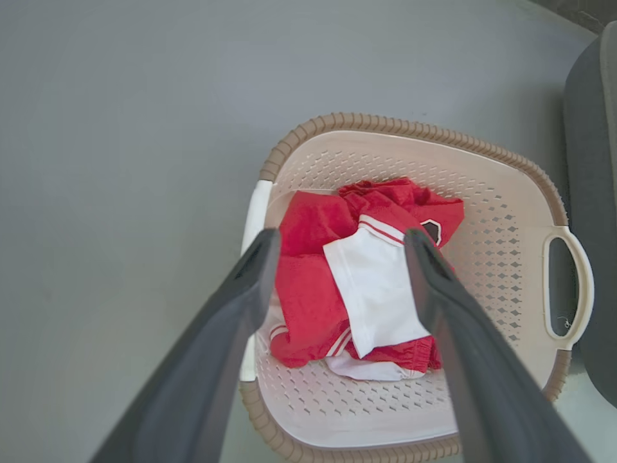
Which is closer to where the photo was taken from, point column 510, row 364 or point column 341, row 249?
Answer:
point column 510, row 364
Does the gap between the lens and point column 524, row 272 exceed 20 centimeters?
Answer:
yep
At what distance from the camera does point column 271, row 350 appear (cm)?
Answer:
25.9 centimeters
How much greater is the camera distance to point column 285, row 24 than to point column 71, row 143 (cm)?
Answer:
6.8 centimeters
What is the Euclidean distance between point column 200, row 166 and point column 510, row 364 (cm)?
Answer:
29.5 centimeters
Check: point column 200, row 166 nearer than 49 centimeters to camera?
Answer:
yep
